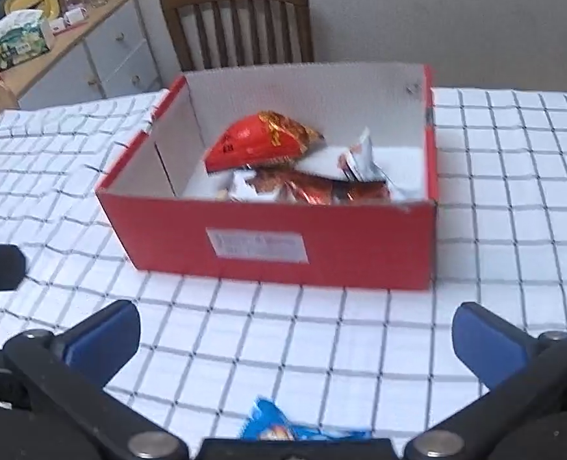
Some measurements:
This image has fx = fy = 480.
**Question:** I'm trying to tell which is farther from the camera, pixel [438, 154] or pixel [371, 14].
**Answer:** pixel [371, 14]

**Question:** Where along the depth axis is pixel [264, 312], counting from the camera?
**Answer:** 15.7 in

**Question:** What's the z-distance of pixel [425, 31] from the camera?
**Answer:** 45.6 in

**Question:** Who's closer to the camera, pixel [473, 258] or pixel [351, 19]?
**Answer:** pixel [473, 258]

